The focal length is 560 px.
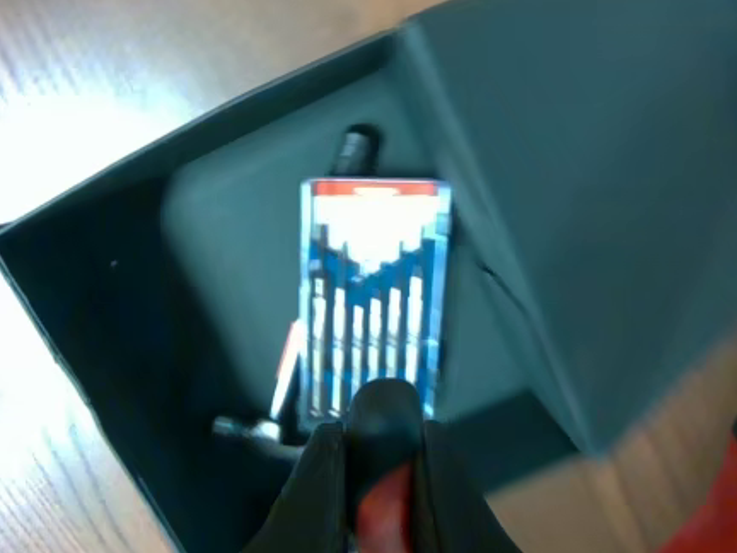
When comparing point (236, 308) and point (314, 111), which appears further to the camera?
point (236, 308)

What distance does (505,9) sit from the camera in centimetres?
22.0

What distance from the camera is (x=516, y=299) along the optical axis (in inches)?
9.04

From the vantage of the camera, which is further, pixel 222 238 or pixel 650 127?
pixel 222 238

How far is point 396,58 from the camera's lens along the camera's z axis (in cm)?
21.5

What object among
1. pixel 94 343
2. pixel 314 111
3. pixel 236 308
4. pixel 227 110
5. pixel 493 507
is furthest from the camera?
pixel 493 507

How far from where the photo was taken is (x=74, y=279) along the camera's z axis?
0.258 m

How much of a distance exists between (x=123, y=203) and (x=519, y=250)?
200 mm

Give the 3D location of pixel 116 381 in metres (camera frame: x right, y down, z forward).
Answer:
(-0.117, 0.049, 0.260)

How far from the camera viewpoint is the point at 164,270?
297mm

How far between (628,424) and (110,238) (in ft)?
0.888

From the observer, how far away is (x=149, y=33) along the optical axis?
27.2 centimetres

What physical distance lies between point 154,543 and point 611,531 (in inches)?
11.03

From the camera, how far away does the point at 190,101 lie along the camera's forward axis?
0.280 meters

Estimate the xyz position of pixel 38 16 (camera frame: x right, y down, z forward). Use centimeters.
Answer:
(-16.3, -12.8, 26.8)

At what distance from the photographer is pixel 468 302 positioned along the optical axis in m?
0.307

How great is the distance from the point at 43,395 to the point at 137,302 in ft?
0.259

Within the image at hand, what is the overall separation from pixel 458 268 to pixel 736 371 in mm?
181

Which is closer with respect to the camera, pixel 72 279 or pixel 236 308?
pixel 72 279

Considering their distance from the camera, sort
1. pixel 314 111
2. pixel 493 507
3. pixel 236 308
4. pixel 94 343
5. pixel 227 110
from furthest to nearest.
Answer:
pixel 493 507 → pixel 236 308 → pixel 314 111 → pixel 94 343 → pixel 227 110

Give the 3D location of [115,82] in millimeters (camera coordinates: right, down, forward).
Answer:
(-128, -98, 277)

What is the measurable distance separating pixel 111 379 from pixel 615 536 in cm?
30.9

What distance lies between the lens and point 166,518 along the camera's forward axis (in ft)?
0.823
